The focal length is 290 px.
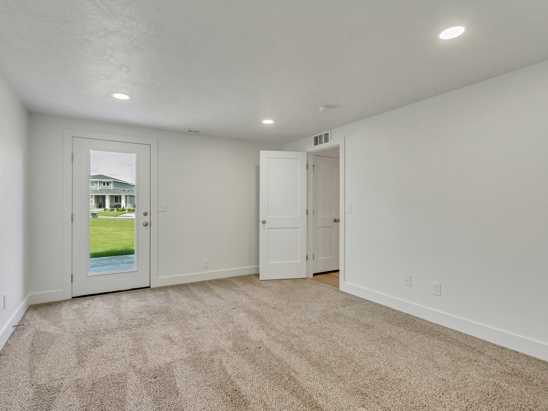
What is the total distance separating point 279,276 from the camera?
4.62 meters

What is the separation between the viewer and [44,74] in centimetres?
241

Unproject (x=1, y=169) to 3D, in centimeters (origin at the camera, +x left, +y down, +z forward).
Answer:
(231, -31, 242)

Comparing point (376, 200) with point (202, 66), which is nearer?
point (202, 66)

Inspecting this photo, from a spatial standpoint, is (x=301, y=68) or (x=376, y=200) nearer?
(x=301, y=68)

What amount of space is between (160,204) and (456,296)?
12.4 ft

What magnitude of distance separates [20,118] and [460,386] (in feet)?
15.0

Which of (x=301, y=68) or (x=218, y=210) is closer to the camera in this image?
(x=301, y=68)

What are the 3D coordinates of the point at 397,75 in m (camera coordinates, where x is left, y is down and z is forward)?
(-1.04, -1.09, 2.45)

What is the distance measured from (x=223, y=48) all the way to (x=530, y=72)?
2.39 meters

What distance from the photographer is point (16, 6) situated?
1576 mm

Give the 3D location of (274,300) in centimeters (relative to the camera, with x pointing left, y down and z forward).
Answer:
(0, 118, 357)

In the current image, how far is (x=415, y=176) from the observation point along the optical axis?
313cm

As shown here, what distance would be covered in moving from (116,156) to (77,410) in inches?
124

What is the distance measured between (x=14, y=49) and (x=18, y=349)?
7.57 feet

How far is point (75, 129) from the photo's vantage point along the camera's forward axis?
367 cm

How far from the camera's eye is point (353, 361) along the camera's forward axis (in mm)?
2190

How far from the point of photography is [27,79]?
2498 mm

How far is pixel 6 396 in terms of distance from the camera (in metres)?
1.77

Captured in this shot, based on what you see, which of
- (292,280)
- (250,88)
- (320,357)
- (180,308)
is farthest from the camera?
(292,280)

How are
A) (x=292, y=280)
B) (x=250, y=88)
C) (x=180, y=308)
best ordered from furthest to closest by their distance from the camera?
(x=292, y=280)
(x=180, y=308)
(x=250, y=88)

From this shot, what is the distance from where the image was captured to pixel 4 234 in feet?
8.25

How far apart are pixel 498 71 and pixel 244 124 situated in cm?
273
